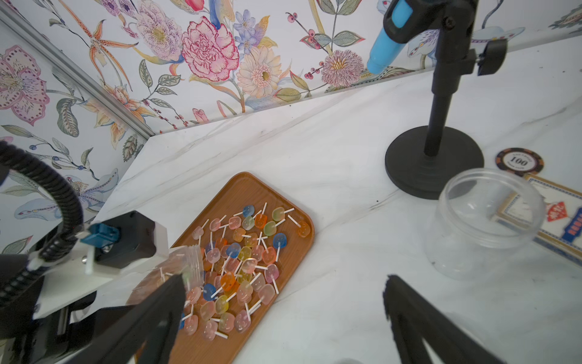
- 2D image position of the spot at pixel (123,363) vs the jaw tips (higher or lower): lower
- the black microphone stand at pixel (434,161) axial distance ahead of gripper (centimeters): 18.9
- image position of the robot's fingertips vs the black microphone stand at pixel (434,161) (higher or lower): lower
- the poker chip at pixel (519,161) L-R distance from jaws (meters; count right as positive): 0.283
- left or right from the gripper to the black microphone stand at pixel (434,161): right
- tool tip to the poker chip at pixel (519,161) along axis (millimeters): 166
